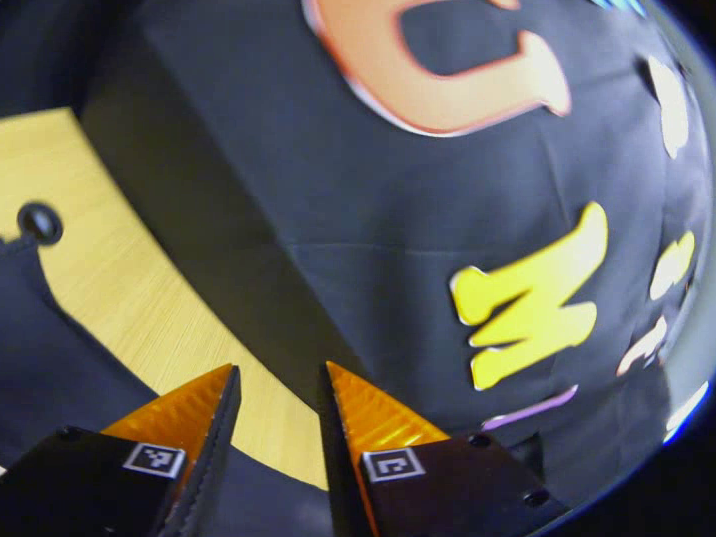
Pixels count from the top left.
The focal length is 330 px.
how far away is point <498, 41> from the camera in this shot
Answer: Estimated at 24.0 centimetres.
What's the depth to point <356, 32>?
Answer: Roughly 22.3 centimetres from the viewpoint.
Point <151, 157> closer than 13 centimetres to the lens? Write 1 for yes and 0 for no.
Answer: 0
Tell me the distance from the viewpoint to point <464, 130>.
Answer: I'd say 29.3 centimetres.
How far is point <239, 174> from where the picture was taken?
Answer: Somewhere near 28.7 centimetres.
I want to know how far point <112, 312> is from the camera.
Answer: Somewhere near 25.6 centimetres.
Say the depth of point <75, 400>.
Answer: The camera is 16.6 centimetres from point <75, 400>.
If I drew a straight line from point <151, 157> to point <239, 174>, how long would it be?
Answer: They're about 10.9 centimetres apart.
